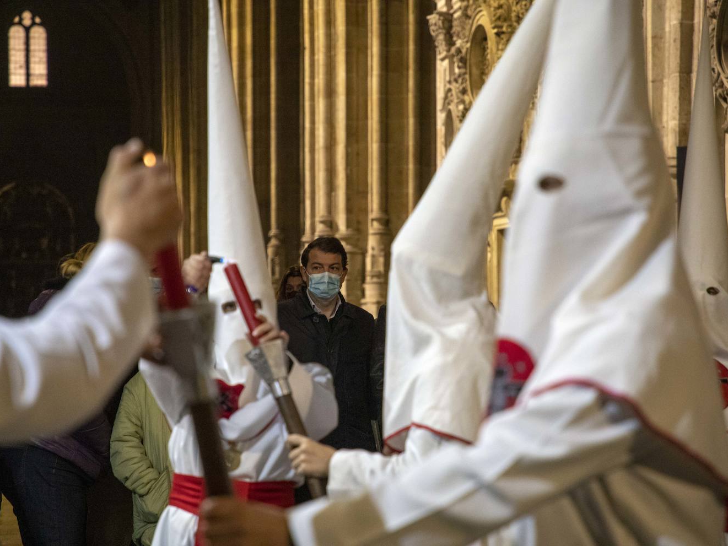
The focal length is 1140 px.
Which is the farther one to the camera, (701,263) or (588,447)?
(701,263)

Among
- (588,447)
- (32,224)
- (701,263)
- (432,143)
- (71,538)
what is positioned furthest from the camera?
(32,224)

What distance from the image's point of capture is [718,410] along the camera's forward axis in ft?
5.41

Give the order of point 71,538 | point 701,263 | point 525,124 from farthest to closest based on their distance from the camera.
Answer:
1. point 525,124
2. point 71,538
3. point 701,263

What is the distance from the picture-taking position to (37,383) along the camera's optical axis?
1373 millimetres

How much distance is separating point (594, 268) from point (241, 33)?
14333 mm

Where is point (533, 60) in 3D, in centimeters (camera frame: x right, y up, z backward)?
(37, 46, -246)

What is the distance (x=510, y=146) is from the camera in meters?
2.47

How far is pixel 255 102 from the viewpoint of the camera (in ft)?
49.8

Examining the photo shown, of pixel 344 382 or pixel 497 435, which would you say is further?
pixel 344 382

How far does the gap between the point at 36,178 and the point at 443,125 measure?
18.9 meters

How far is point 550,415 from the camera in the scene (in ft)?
4.88

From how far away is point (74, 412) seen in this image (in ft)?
4.59

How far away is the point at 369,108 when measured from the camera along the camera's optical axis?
11039 mm

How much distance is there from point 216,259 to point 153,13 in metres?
22.8

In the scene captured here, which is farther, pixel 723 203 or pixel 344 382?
pixel 344 382

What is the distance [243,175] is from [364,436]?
5.82 feet

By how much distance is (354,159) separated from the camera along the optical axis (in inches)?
442

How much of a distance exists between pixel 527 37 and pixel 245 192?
3.47 ft

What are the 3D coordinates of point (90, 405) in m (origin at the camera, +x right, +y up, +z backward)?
(-0.34, -0.16, -1.41)

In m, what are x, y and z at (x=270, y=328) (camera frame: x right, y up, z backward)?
(-0.20, -0.12, -2.45)

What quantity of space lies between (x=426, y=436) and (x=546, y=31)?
0.90 m

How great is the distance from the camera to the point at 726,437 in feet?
5.42
